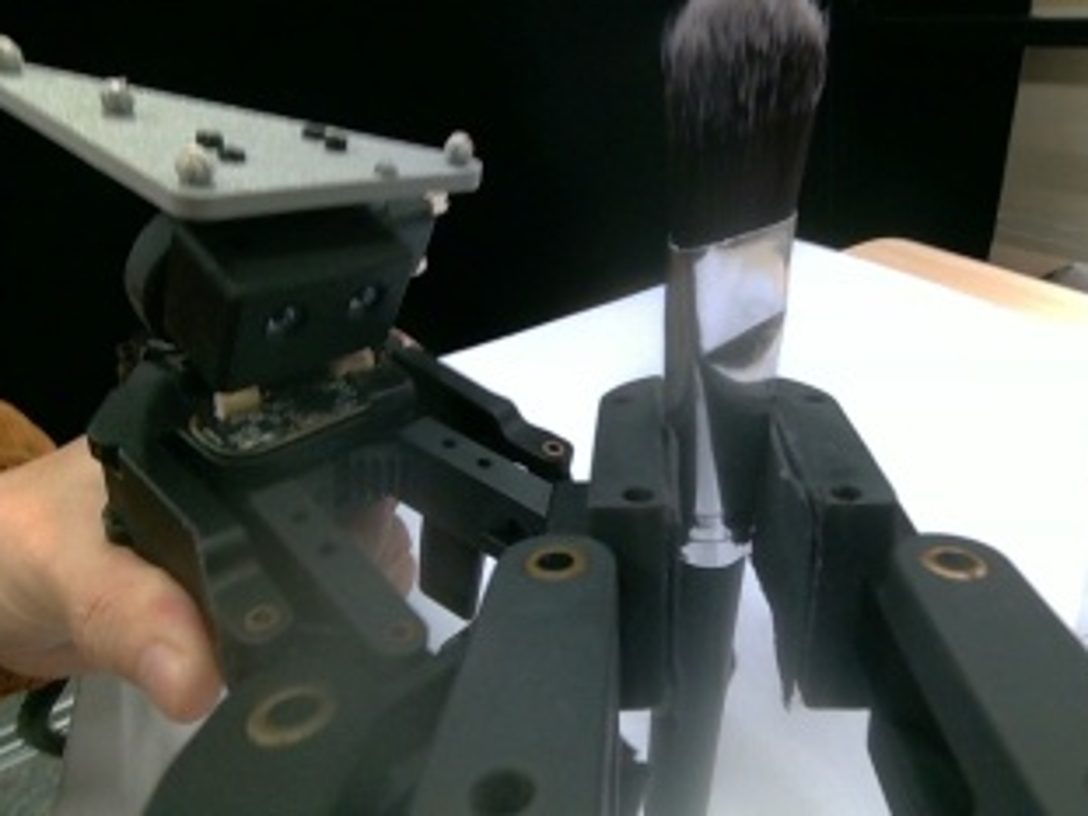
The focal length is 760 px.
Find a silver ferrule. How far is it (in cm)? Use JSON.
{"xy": [725, 278], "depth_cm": 8.0}
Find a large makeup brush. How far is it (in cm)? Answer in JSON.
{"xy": [746, 33], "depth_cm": 6.8}
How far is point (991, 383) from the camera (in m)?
0.391
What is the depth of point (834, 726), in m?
0.235
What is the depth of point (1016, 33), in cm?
110.7
